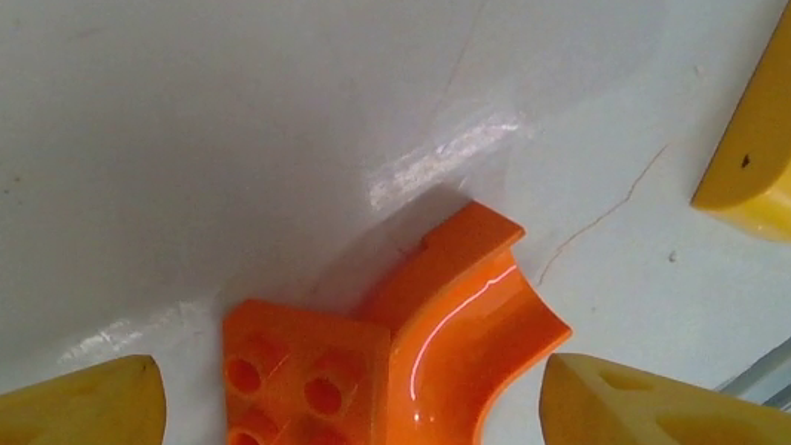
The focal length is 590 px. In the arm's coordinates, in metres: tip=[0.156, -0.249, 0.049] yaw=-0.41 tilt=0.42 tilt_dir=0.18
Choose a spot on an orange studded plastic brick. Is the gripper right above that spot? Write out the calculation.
Orange studded plastic brick: pixel (303, 370)
Spot straight below the gripper: (330, 352)
Offset right in the picture: about -0.005 m
Offset up in the picture: about -0.004 m
Picture right, in the arm's axes = (cos(yaw), sin(yaw)) = (cos(-0.41), sin(-0.41)) = (0.917, -0.399)
Picture up, in the arm's axes = (-sin(yaw), cos(yaw)) = (0.399, 0.917)
Move = offset right * picture right + offset up * picture up = -0.005 * (0.917, -0.399) + (-0.004) * (0.399, 0.917) = (-0.006, -0.002) m
New position = tip + move = (0.156, -0.249) + (-0.006, -0.002) = (0.150, -0.251) m
Distance to move = sqrt((-0.006)^2 + (-0.002)^2) = 0.006 m
Lined up (within 0.02 m)? 0.006 < 0.02, so yes
